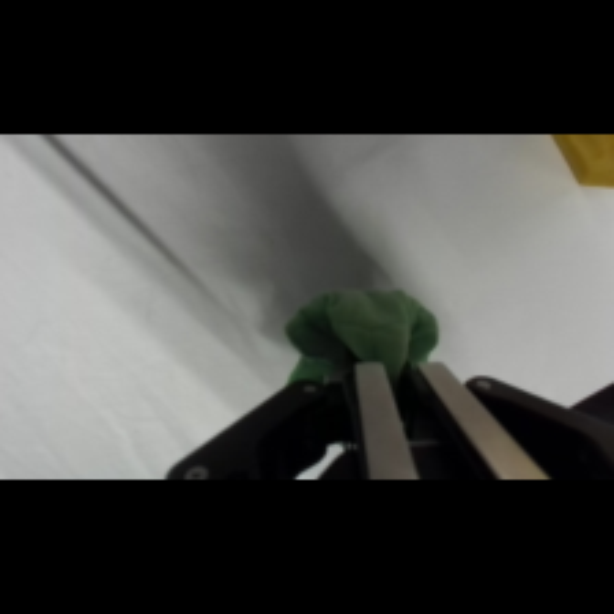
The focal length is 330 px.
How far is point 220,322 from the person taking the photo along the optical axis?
22.7 cm

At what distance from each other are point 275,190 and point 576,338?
0.791ft

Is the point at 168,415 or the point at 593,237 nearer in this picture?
the point at 593,237

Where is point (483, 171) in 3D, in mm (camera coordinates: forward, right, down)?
(197, 104, -83)

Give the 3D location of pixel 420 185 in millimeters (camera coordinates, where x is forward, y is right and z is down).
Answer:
(198, 67, -76)

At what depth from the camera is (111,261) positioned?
208 millimetres

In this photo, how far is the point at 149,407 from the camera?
25.2 cm

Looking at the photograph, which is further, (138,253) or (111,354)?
(111,354)

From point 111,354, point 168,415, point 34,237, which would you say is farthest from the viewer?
point 168,415

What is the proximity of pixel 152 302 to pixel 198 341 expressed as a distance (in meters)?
0.040

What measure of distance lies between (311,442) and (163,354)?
167 mm

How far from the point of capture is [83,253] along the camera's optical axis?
20.5 cm

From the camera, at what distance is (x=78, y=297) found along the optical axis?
0.710ft

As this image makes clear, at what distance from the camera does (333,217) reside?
203 millimetres

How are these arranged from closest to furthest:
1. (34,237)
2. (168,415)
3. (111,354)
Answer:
(34,237)
(111,354)
(168,415)

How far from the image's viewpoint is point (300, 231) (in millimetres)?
206

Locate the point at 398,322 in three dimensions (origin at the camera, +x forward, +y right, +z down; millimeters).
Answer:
(140, 38, 5)

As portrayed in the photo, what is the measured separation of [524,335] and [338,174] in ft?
0.585

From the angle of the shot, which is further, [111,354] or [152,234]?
[111,354]

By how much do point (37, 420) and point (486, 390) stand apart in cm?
30.8

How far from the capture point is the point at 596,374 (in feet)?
0.845

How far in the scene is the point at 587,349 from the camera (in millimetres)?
249

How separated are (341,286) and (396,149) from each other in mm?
87
